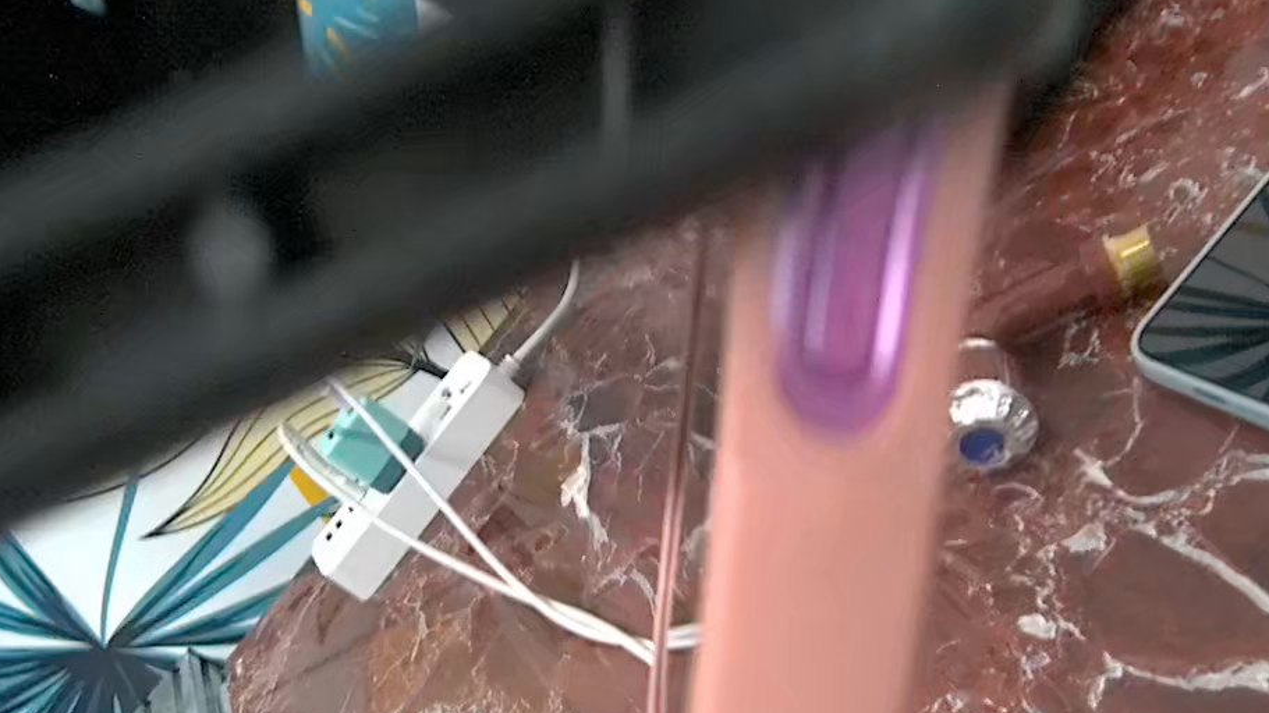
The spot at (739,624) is 9.2 in above the tabletop.
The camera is 10.4 in above the tabletop.
